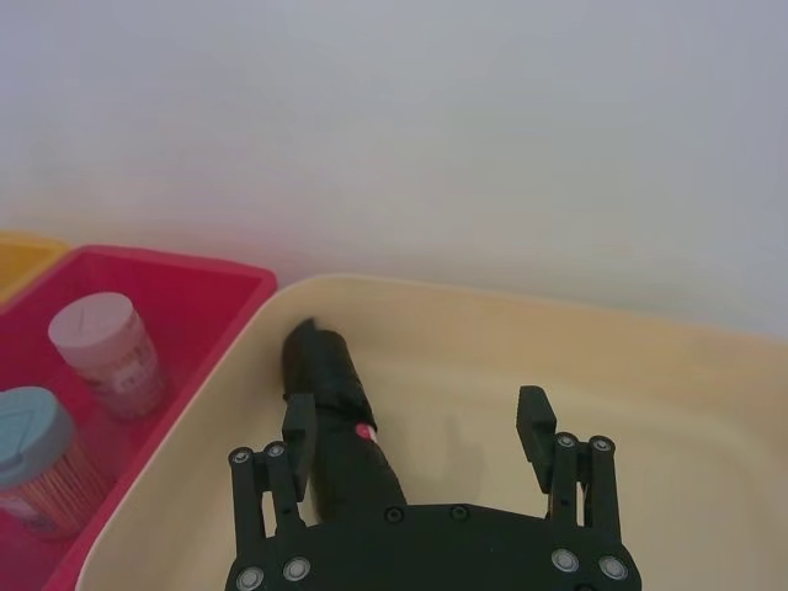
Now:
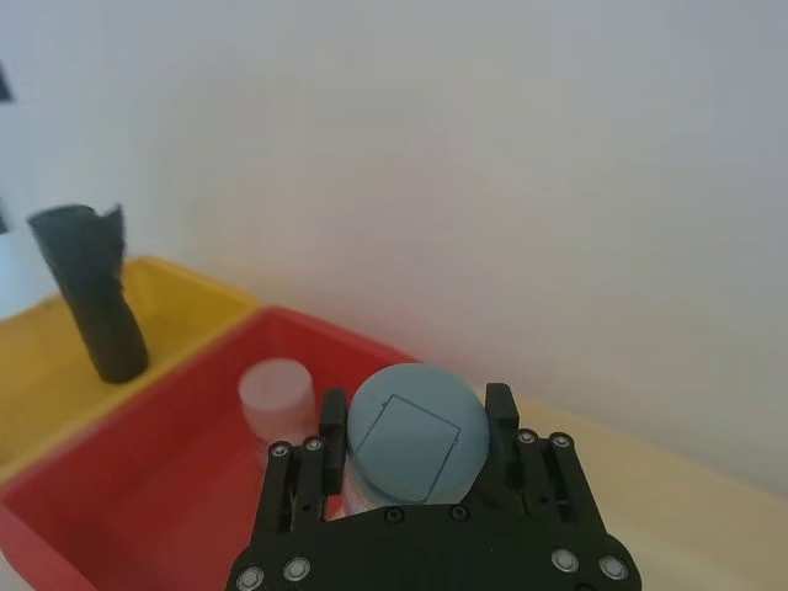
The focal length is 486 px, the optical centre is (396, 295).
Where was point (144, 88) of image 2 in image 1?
out of view
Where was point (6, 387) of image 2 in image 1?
out of view
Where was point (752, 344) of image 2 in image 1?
[517, 127]
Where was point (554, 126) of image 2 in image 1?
out of view
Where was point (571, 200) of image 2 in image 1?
[317, 19]
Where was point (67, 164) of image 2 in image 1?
out of view
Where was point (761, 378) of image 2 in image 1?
[533, 160]
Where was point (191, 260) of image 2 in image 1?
out of view
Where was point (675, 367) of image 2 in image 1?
[464, 173]
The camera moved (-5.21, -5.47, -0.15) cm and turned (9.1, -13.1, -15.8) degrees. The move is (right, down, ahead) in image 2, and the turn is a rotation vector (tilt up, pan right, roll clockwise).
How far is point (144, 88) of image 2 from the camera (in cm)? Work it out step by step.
In image 1: out of view, so can't triangulate
Depth ≈ 49.7 cm
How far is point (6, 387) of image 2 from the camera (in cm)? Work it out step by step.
In image 1: out of view, so can't triangulate
Depth ≈ 40.8 cm
